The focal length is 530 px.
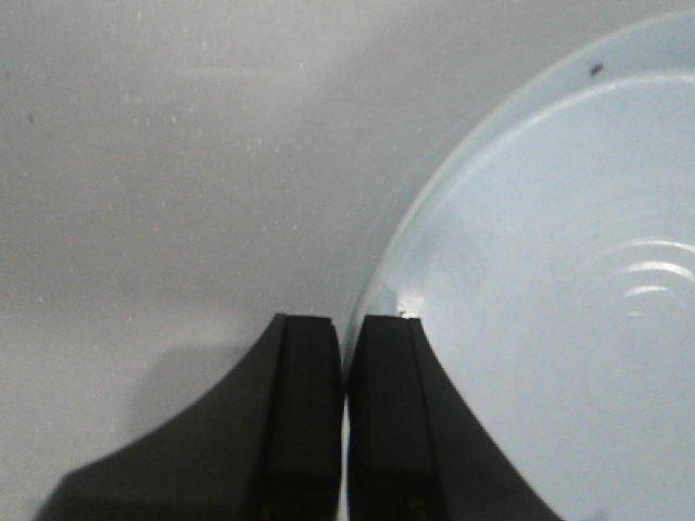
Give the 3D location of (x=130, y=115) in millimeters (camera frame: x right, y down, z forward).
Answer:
(-52, -29, 128)

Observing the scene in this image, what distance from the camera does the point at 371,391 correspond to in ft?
0.290

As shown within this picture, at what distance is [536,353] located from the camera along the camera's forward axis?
149mm

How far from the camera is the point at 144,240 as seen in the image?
13.6 cm

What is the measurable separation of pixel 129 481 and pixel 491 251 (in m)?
0.104

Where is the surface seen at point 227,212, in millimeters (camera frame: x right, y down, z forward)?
(-31, -6, 138)

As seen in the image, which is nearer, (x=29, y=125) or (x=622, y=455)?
(x=29, y=125)

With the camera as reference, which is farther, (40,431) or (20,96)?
(40,431)

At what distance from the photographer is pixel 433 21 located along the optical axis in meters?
0.134

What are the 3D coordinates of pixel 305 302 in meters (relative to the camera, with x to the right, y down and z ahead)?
(-0.012, 0.018, 0.147)

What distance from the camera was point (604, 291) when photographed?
14.9 centimetres

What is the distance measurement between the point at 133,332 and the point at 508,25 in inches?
4.97

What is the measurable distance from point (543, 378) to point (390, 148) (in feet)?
0.255

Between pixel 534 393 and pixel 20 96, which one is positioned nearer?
pixel 20 96

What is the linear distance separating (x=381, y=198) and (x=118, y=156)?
6.7cm

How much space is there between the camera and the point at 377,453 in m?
0.074

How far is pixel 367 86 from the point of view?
135 millimetres

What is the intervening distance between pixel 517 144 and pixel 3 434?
156mm

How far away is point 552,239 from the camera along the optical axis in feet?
0.472

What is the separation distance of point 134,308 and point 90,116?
4.9cm

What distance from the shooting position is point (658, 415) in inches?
6.26
